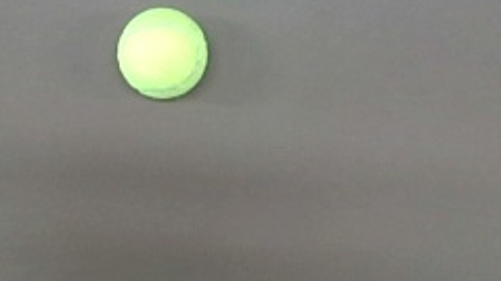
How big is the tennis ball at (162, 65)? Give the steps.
True span ≈ 6.5 cm
Edges: (162, 9), (162, 99)
Span in the image = 99 − 9 = 90 px
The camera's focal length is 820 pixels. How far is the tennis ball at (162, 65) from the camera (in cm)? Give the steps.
Depth = focal length × true span / span in the image = 820 × 6.5 / 90 = 59.2 cm
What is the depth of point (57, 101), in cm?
63.1
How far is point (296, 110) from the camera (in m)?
0.631
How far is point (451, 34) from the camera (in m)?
0.624
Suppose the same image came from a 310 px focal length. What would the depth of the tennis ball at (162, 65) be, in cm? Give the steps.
Depth = focal length × true span / span in the image = 310 × 6.5 / 90 = 22.4 cm
